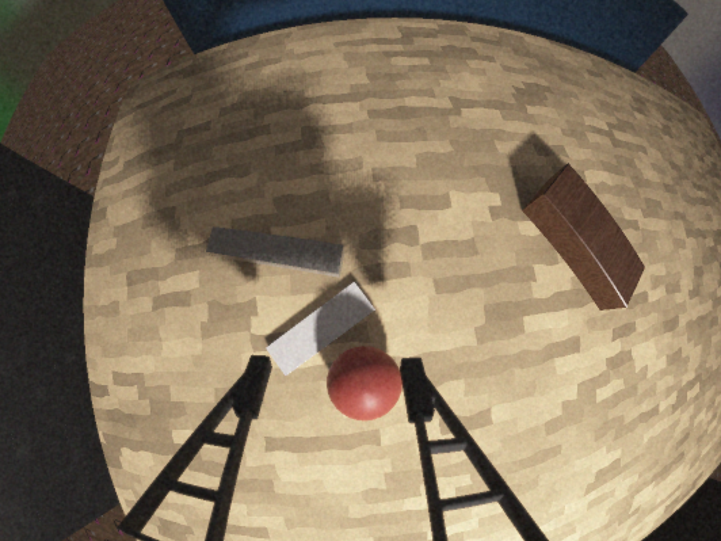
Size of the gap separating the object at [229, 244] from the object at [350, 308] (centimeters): 0.8
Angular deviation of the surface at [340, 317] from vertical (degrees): 90
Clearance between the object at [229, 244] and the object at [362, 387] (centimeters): 4.2
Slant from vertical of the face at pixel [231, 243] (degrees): 90
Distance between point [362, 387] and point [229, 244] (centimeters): 11.5
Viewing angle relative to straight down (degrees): 11
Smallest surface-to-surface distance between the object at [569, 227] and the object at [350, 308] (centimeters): 12.5
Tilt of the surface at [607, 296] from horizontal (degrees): 90
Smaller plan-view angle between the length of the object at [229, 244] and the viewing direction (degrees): 76
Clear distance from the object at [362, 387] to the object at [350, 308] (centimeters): 1.2
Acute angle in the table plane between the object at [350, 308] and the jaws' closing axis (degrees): 37
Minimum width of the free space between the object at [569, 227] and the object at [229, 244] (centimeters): 12.7
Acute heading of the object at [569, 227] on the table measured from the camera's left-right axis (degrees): 47
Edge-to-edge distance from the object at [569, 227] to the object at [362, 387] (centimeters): 13.5
